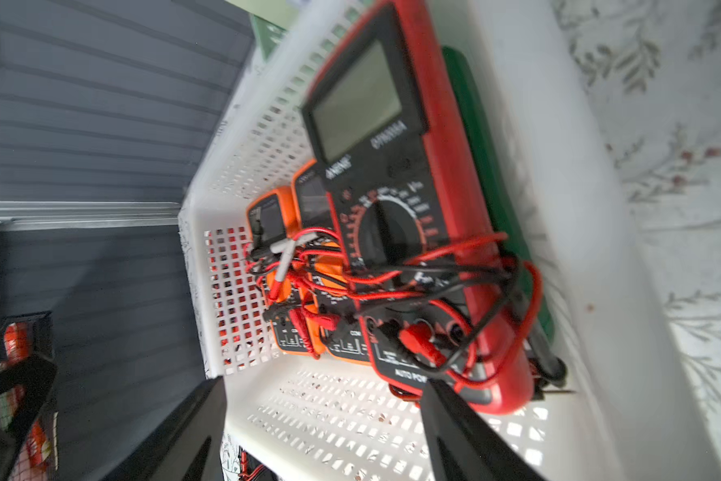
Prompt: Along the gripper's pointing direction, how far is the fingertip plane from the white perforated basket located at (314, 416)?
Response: 82 mm

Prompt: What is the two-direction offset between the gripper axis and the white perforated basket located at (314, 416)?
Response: left by 10 mm, down by 141 mm

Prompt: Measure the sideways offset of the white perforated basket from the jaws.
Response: left by 10 mm

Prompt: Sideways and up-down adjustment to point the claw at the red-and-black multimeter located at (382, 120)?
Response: right by 27 mm, up by 76 mm

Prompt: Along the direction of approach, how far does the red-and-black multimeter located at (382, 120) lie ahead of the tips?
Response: 81 mm

